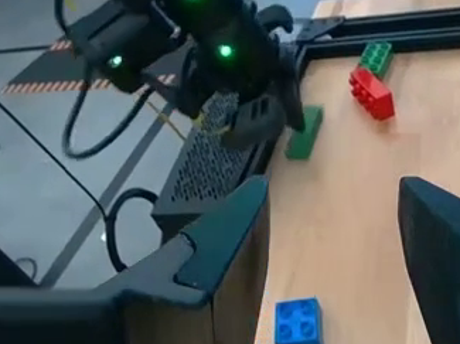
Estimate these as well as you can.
The approach-axis offset between the TCP and the red block @ [371, 92] is 38.0cm.
To line the gripper up with the red block @ [371, 92], it needs to move 7.0cm right.
The forward offset of the green block @ [299, 147] from the gripper's fingertips along the tool axis is 36.2cm.
The side offset from the fingertips to the green block @ [299, 147] works out to 0.7cm left.
